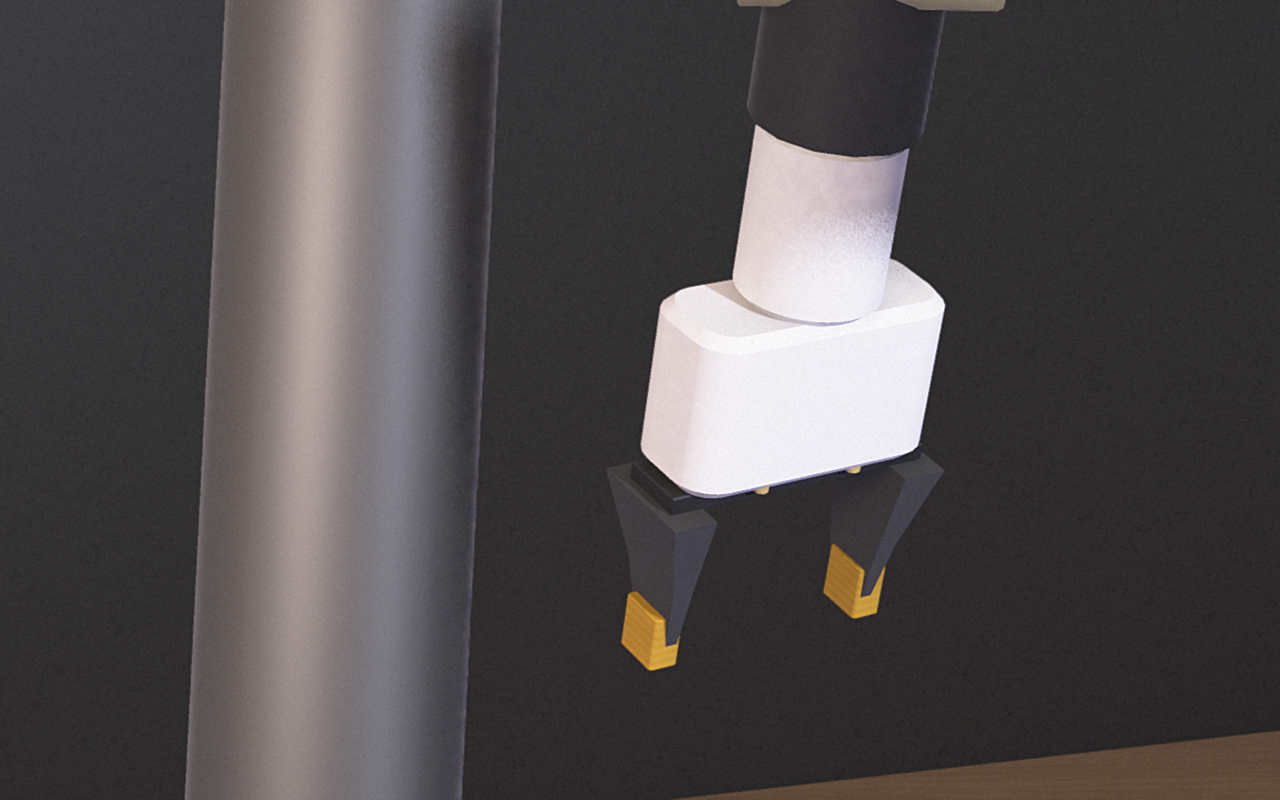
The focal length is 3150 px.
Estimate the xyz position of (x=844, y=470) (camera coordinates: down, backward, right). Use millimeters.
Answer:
(22, -960, 62)

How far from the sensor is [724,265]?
14.275 feet

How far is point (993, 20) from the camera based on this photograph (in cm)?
444.3

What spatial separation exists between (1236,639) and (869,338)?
155.72 inches

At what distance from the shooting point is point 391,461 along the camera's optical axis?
56.5 centimetres

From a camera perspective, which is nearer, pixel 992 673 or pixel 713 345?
pixel 713 345

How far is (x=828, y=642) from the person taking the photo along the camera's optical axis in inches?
177.61

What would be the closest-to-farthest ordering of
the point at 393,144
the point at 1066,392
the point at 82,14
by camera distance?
1. the point at 393,144
2. the point at 82,14
3. the point at 1066,392

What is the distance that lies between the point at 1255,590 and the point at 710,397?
3.979 m

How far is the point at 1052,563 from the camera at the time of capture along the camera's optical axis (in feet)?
15.187

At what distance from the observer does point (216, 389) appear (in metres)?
0.576

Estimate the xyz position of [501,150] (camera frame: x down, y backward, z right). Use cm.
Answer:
(-33.3, -420.1, -18.5)

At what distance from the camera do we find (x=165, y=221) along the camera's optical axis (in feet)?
13.275

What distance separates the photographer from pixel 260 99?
1.864ft

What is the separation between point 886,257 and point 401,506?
0.372 meters

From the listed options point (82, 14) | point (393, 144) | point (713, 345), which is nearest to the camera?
point (393, 144)

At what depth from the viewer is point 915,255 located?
14.630ft

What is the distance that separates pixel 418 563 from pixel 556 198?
12.093 feet

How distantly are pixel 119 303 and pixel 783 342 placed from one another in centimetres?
321.4

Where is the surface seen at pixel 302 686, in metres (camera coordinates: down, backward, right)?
(0.051, -0.562, -0.060)

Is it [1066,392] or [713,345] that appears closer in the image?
[713,345]

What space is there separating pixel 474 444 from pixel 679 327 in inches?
12.99
